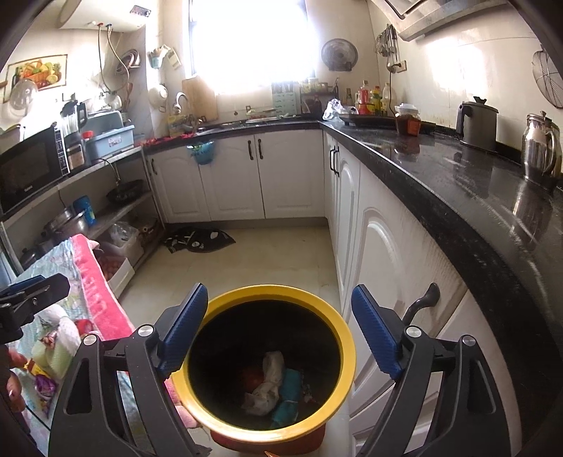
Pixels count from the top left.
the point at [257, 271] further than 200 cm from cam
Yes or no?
no
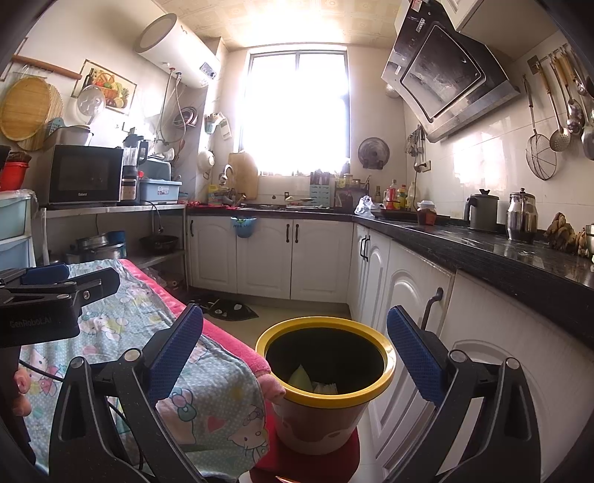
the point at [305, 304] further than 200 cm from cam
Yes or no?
no
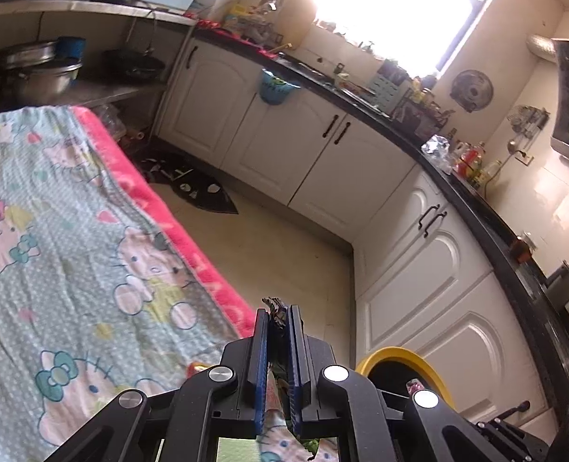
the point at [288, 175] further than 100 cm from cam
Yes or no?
yes
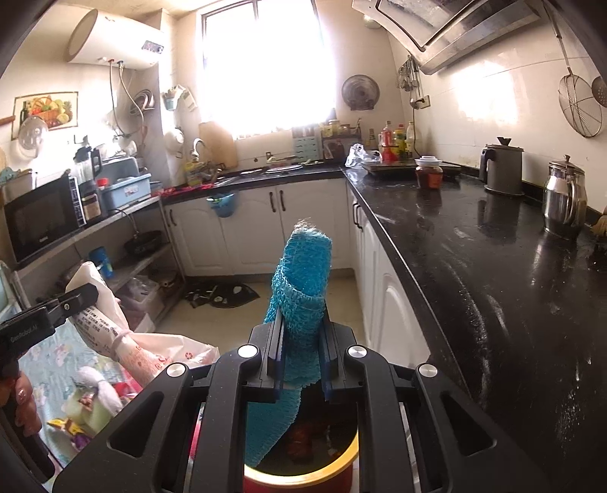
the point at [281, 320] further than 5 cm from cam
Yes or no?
yes
